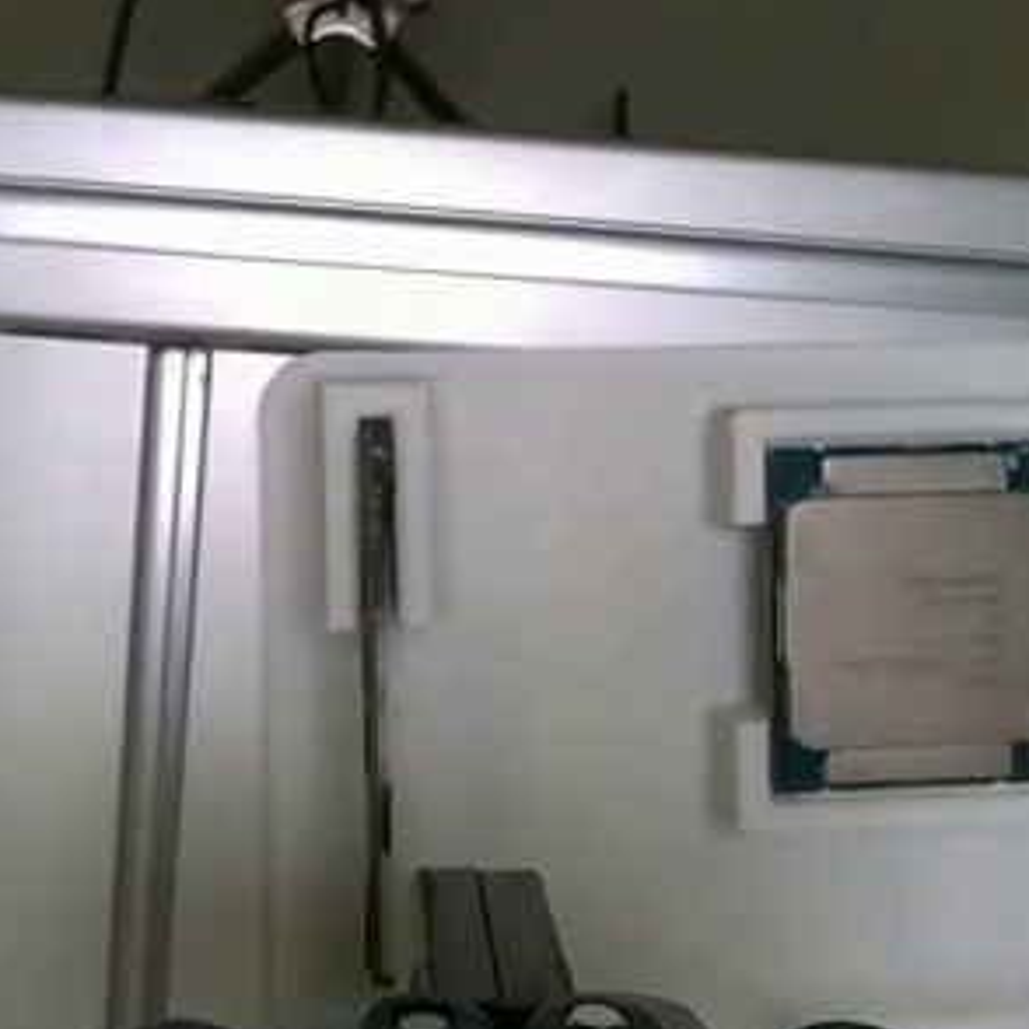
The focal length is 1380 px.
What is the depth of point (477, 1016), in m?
0.11
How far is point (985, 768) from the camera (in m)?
0.21
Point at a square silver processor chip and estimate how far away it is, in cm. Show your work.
Pixel: (922, 593)
Edge pixels: (920, 495), (920, 778)
Size in the image = 778 - 495 = 283 px
Actual size ≈ 4.3 cm
Depth = focal length · actual size / size in the image = 1380 · 4.3 / 283 = 21.0 cm
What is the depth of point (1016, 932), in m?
0.22
